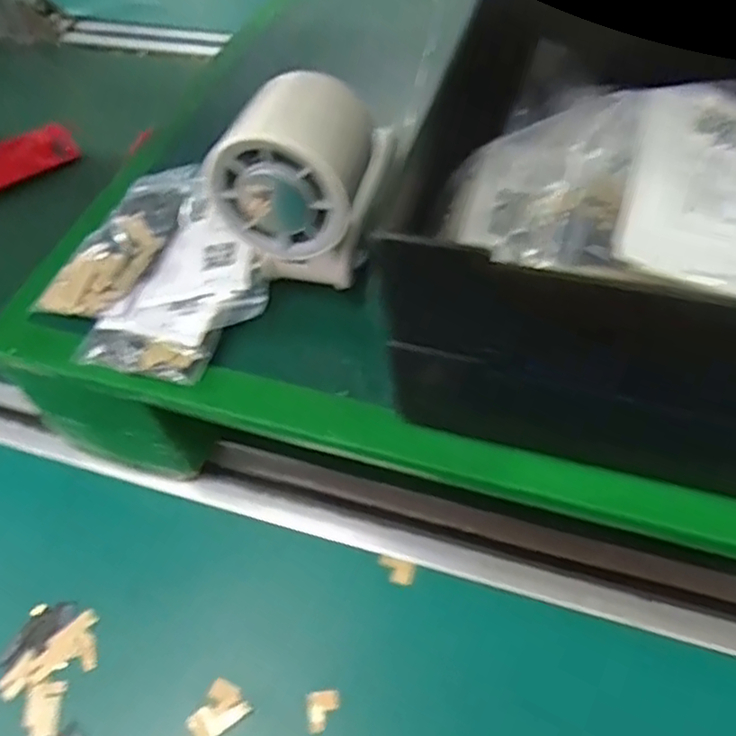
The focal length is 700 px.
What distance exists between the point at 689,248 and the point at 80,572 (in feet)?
4.241

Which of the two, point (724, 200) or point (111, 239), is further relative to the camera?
point (111, 239)

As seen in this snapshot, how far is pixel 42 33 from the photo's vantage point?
2.443ft

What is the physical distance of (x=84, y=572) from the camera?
127.3 cm

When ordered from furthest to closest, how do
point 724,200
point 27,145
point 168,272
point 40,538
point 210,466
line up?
1. point 40,538
2. point 27,145
3. point 210,466
4. point 168,272
5. point 724,200

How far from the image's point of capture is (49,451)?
44.6 centimetres

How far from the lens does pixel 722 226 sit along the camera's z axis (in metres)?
0.226

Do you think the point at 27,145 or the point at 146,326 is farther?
the point at 27,145

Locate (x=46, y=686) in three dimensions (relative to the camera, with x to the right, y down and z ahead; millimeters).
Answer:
(-164, 162, 354)

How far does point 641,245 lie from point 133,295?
0.779 ft

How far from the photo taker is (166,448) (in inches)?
14.89

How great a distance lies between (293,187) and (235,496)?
202 mm

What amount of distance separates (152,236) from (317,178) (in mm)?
125

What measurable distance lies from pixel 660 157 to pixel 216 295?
0.656 feet

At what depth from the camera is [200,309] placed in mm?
332

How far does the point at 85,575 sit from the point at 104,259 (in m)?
1.064

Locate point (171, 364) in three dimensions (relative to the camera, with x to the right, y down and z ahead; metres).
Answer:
(-0.091, -0.001, 0.321)

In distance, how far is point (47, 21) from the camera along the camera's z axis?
71.3cm

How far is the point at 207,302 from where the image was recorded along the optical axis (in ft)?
1.089

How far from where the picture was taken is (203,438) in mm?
397

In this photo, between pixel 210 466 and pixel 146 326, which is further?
pixel 210 466

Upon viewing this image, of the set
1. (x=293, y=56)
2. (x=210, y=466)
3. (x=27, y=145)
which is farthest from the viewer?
(x=27, y=145)

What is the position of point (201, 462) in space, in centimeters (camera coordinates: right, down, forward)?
(-9.8, 5.5, 41.0)
